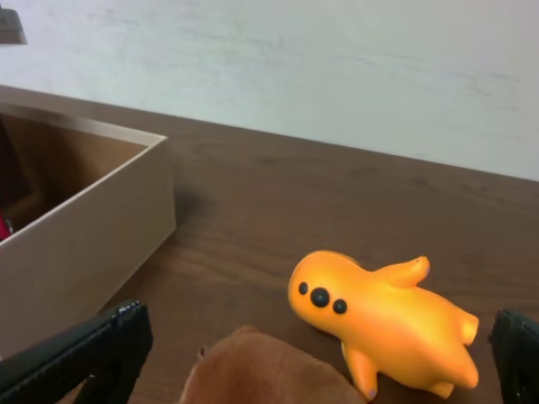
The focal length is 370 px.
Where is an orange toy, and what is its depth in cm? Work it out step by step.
Position in the image: (402, 329)
Endpoints: (314, 326), (476, 326)
Span in pixels = 476 − 314 = 162 px
True span ≈ 11.3 cm
Depth = focal length × true span ÷ span in pixels = 370 × 11.3 ÷ 162 = 25.8 cm
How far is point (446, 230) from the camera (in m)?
0.444
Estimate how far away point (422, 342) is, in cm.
22.9
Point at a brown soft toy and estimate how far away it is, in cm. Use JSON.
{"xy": [252, 370], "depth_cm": 19.3}
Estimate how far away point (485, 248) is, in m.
0.423
